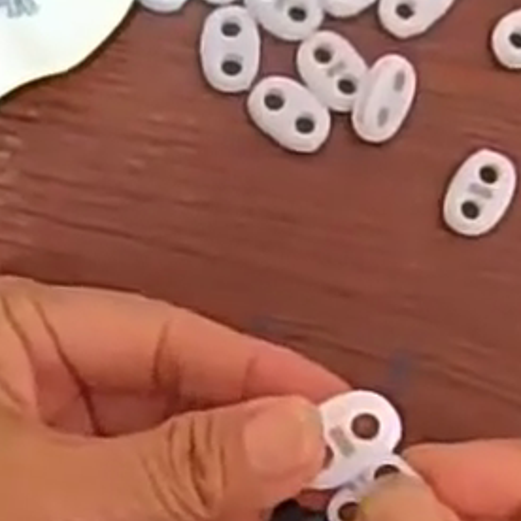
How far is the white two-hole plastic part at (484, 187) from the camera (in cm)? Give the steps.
Edge pixels: (499, 152), (457, 235)
Physical size ≈ 2.4 cm
Size in pixels = √((499 - 457)² + (235 - 152)²) = 93 px
Focal length ≈ 1290 px
Depth = focal length · physical size / size in pixels = 1290 · 2.4 / 93 = 33.3 cm
